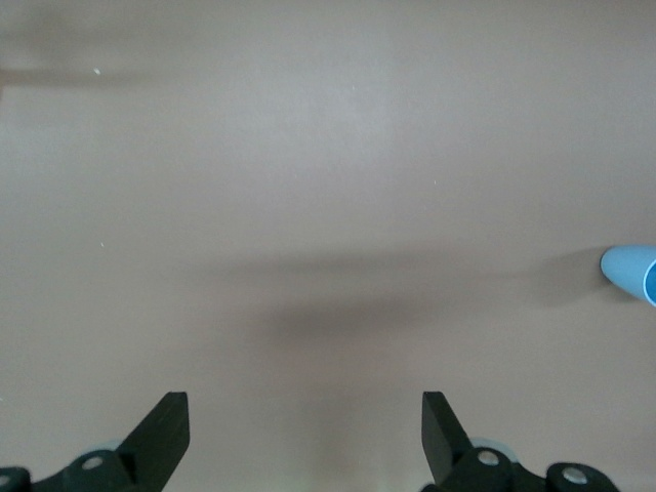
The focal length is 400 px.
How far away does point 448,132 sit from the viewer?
1.829 ft

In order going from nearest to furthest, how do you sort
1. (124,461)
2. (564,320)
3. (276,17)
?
1. (124,461)
2. (276,17)
3. (564,320)

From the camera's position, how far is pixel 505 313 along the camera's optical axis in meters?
0.617

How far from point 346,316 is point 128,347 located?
354mm

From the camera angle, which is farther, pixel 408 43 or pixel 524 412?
pixel 524 412

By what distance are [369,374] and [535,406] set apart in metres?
0.284

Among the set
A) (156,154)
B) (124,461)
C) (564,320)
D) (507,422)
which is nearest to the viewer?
(124,461)

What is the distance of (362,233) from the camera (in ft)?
1.936

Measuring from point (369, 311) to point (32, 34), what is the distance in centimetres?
60.5

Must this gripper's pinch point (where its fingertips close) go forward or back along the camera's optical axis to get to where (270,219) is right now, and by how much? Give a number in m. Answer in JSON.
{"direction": "forward", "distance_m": 0.422}

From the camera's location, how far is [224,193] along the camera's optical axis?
57.7 cm

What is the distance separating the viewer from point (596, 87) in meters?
0.544

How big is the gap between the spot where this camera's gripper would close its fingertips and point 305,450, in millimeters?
582

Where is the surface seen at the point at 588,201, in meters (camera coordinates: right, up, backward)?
(0.379, 0.072, -0.579)

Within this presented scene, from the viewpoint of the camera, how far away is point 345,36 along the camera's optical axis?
0.530 metres

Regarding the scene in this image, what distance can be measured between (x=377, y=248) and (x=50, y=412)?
609 millimetres

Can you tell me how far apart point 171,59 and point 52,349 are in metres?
0.488

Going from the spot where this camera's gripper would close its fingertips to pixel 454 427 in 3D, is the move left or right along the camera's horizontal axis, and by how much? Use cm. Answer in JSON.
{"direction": "right", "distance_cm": 4.8}

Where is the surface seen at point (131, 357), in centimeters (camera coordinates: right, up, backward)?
(-32.2, -17.2, -63.7)

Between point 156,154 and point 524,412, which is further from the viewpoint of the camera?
point 524,412

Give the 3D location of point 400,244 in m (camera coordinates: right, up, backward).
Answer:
(0.103, 0.009, -0.593)

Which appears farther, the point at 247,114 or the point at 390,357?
the point at 390,357

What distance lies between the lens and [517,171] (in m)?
0.569

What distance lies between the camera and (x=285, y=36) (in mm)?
530

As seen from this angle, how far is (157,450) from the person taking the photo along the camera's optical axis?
0.124 metres

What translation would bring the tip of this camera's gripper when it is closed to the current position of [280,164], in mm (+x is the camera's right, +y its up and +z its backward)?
(-62, 185, -404)

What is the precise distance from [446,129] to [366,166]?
123 mm
